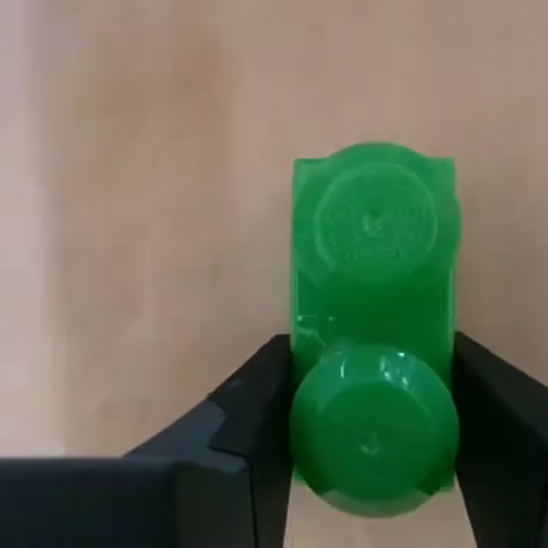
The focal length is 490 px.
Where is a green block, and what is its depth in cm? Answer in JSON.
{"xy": [376, 212], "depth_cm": 7.8}
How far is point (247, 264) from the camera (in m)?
0.110
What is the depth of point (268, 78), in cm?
11.1
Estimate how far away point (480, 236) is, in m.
0.105
